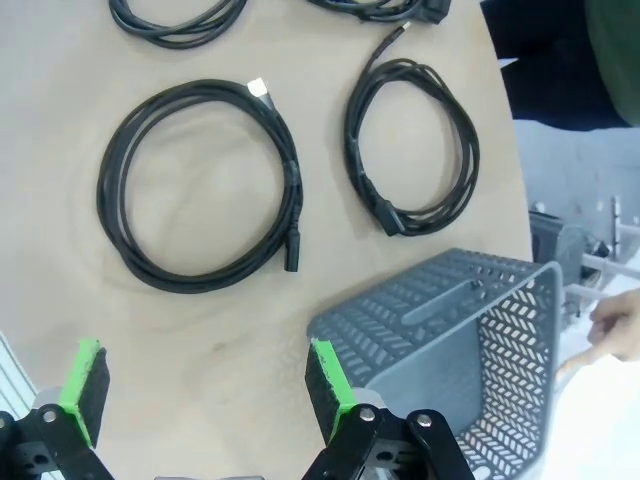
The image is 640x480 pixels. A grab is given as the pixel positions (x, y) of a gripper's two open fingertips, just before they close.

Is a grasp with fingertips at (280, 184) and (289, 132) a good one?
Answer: No

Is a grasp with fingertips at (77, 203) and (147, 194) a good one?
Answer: Yes

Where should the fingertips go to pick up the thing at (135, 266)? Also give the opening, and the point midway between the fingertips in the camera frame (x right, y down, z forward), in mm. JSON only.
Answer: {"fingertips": [[120, 276], [153, 236]], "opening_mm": 44, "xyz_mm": [-147, 7, 266]}

